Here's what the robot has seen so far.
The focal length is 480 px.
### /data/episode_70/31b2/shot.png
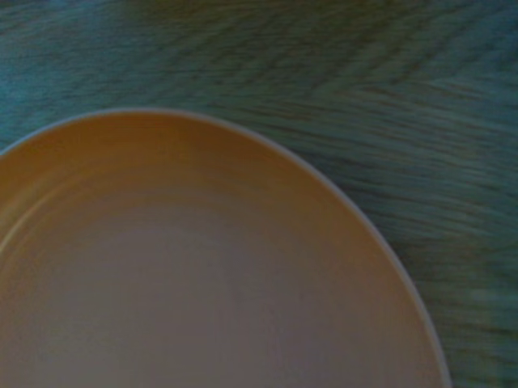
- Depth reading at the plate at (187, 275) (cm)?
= 17.7
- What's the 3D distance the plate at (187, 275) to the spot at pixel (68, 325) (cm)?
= 5.3
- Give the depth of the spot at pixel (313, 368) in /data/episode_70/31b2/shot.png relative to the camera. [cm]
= 16.1
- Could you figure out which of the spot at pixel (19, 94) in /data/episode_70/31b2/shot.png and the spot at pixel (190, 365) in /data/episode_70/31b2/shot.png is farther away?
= spot at pixel (19, 94) in /data/episode_70/31b2/shot.png
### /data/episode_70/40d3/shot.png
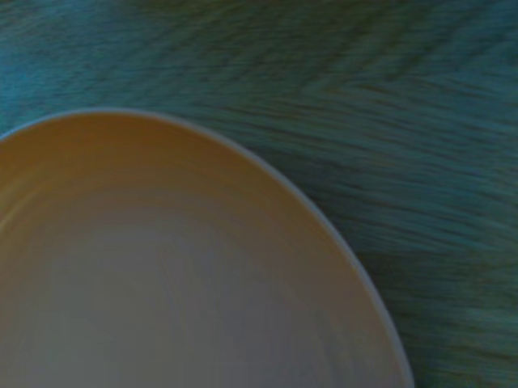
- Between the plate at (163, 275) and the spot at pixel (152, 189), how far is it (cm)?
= 3.1
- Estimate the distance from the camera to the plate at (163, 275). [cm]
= 17.0
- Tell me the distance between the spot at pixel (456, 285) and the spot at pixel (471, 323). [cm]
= 1.1
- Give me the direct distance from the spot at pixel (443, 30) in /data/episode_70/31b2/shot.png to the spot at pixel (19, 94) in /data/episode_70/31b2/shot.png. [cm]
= 17.1
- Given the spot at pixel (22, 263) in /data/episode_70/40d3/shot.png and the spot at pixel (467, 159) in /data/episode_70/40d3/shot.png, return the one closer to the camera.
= spot at pixel (467, 159) in /data/episode_70/40d3/shot.png
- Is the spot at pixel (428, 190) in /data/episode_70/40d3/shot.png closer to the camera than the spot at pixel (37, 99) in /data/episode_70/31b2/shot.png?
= yes
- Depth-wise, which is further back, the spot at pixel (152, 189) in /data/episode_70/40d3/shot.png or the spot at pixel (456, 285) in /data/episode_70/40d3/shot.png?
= spot at pixel (152, 189) in /data/episode_70/40d3/shot.png
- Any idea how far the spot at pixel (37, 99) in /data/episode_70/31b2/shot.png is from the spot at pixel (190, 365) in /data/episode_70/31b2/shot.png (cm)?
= 12.7
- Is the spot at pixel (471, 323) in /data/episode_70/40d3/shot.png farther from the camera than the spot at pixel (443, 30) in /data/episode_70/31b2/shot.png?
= no
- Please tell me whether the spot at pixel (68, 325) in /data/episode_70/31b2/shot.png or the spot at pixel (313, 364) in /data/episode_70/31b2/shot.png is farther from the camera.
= spot at pixel (68, 325) in /data/episode_70/31b2/shot.png
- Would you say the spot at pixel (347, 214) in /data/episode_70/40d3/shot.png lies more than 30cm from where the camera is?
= no
